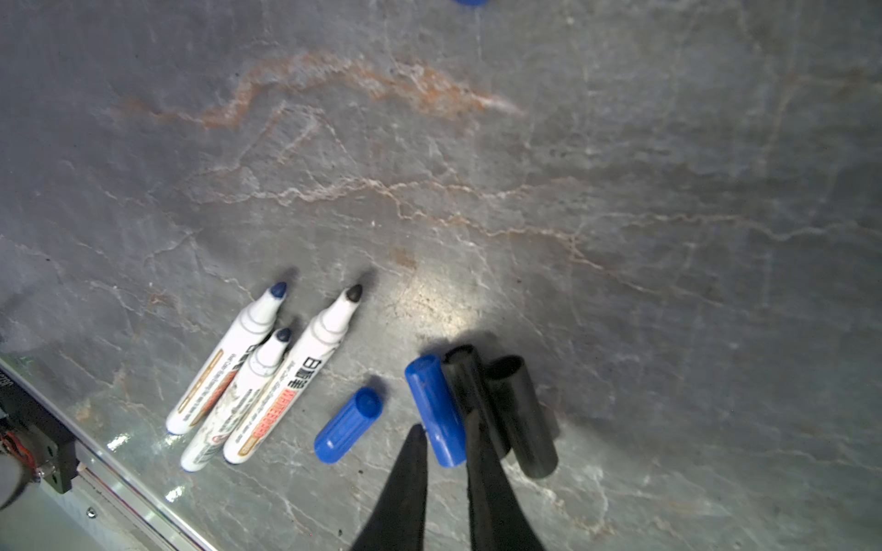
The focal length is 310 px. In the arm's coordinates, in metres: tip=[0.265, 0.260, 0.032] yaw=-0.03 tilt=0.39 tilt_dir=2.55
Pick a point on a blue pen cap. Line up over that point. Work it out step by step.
Blue pen cap: pixel (435, 409)
Where the gripper would land: (452, 419)
Offset right in the picture ≈ -0.006 m
Offset up in the picture ≈ 0.002 m
Picture right, in the arm's axes = (cos(yaw), sin(yaw)) = (cos(-0.03), sin(-0.03)) = (1.000, -0.030)
Picture up, in the arm's axes = (-sin(yaw), cos(yaw)) = (0.030, 1.000)
Move = offset right · picture right + offset up · picture up = -0.006 · (1.000, -0.030) + 0.002 · (0.030, 1.000) = (-0.006, 0.002) m
New position = tip + move = (0.265, 0.260) + (-0.006, 0.002) = (0.259, 0.262) m
Length of the move = √((-0.006)² + 0.002²) = 0.006 m
Lined up to begin with (within 0.02 m)? 0.006 < 0.02, so yes
